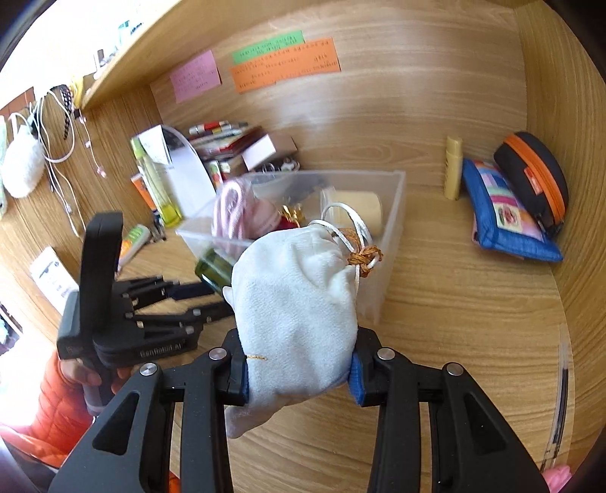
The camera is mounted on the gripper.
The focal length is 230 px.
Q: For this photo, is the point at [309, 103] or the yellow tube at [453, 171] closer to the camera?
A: The yellow tube at [453, 171].
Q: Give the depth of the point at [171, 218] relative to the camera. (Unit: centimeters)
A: 46.2cm.
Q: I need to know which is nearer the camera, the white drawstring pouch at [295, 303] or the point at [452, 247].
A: The white drawstring pouch at [295, 303].
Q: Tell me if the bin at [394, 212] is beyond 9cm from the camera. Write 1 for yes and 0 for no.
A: 1
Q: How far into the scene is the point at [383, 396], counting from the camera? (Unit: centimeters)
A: 6.4cm.
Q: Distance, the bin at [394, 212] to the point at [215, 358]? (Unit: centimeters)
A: 18.1cm.
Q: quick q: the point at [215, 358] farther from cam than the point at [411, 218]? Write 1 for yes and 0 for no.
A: 0
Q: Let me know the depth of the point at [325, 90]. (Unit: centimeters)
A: 32.3cm.
